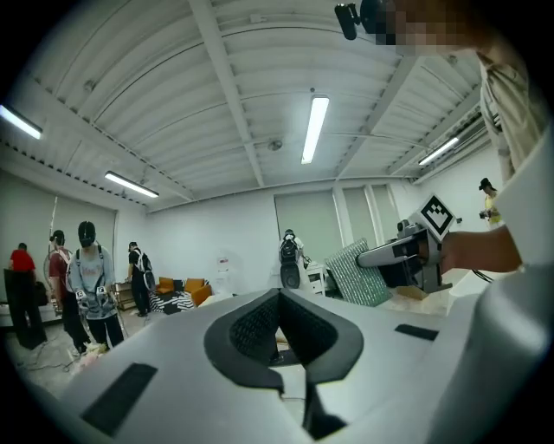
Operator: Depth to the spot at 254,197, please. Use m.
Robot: 3.198 metres.
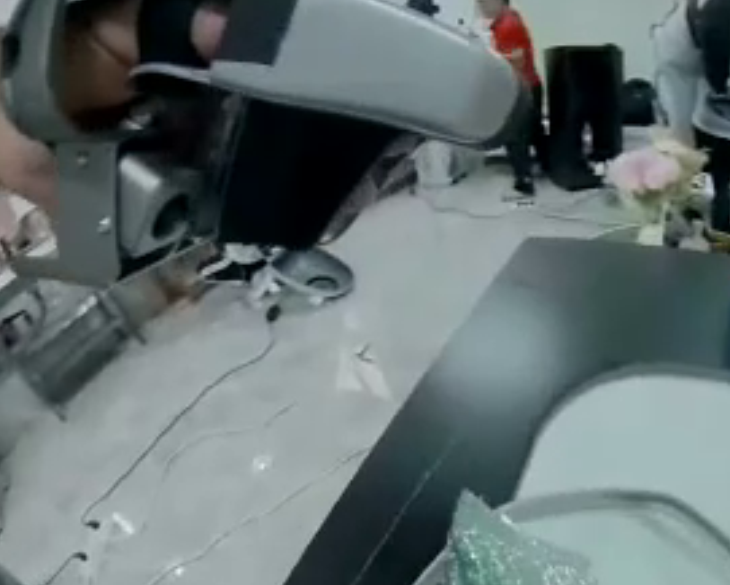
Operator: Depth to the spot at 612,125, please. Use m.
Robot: 2.736 metres.
